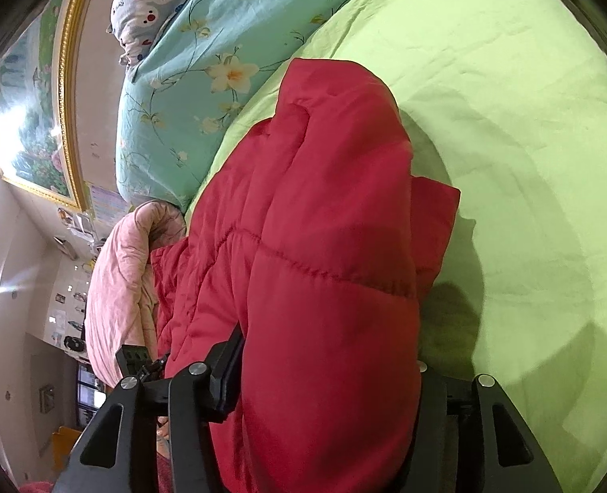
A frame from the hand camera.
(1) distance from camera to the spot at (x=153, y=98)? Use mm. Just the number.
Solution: 407
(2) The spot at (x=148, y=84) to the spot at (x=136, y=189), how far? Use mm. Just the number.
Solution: 434
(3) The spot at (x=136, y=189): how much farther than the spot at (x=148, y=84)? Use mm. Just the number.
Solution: 324
